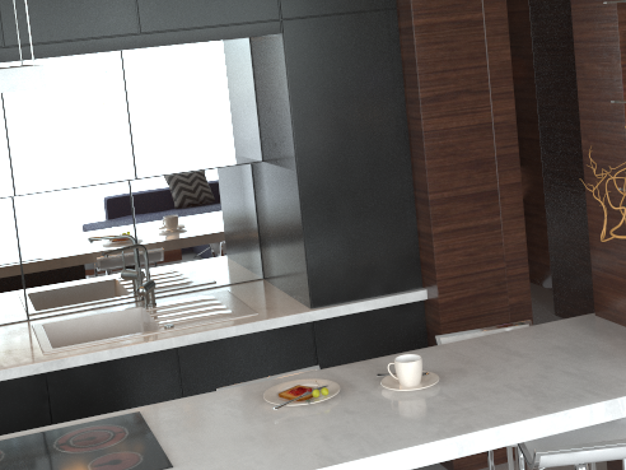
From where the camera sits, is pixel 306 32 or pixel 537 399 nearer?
pixel 537 399

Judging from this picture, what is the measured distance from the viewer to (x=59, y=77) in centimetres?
457

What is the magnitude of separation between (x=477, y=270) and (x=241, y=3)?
1446mm

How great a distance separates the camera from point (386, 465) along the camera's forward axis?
301 centimetres

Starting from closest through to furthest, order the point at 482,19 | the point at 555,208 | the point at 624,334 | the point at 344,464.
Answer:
the point at 344,464 → the point at 624,334 → the point at 482,19 → the point at 555,208

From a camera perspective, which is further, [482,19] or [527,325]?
[482,19]

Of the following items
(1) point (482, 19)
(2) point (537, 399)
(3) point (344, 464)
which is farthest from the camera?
(1) point (482, 19)

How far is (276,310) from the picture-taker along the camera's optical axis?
4.60 metres

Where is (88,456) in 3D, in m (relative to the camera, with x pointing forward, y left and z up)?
(3.20, 0.63, -0.61)

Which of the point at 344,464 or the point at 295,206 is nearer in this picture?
the point at 344,464

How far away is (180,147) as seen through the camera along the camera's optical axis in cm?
477

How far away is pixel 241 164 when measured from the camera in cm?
487

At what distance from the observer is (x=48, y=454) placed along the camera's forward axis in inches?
128

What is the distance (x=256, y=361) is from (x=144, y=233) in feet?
2.81

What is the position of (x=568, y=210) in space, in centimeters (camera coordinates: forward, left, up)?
(651, -148, 14)

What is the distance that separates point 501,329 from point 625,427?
85 centimetres

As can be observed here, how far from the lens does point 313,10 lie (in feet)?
14.4

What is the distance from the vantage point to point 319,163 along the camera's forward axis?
4.48 m

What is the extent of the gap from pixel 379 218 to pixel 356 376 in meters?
1.08

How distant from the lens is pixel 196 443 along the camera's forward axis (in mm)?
3223

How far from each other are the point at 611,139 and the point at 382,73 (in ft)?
3.59

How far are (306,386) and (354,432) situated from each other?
42 centimetres

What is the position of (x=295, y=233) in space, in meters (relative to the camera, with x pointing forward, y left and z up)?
(4.60, 0.07, 0.01)
